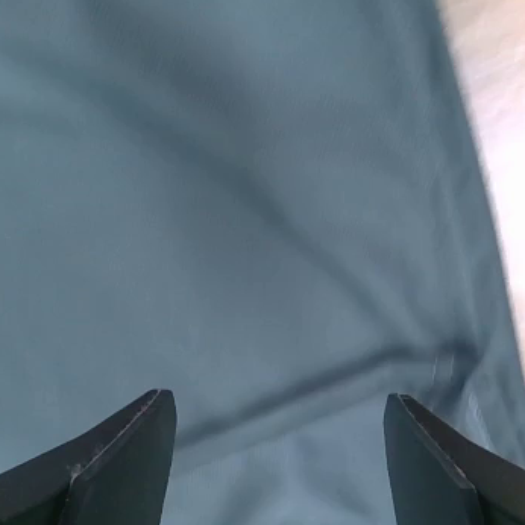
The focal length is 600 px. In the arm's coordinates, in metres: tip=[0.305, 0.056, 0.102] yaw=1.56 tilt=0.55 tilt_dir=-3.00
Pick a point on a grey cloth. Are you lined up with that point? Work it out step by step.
Grey cloth: pixel (90, 188)
Spot straight below the gripper: (301, 305)
Error right in the image ≈ -0.081 m
Error up in the image ≈ 0.044 m
Image right, in the arm's axes = (cos(yaw), sin(yaw)) = (cos(1.56), sin(1.56)) = (0.011, 1.000)
Image up, in the arm's axes = (-sin(yaw), cos(yaw)) = (-1.000, 0.011)
Move = error right × image right + error up × image up = -0.081 × (0.011, 1.000) + 0.044 × (-1.000, 0.011) = (-0.045, -0.081) m
Target = tip + move = (0.305, 0.056) + (-0.045, -0.081) = (0.260, -0.025) m
Distance to move = √((-0.045)² + (-0.081)²) = 0.093 m
Lined up (within 0.02 m)? 0.093 ≥ 0.02, so no
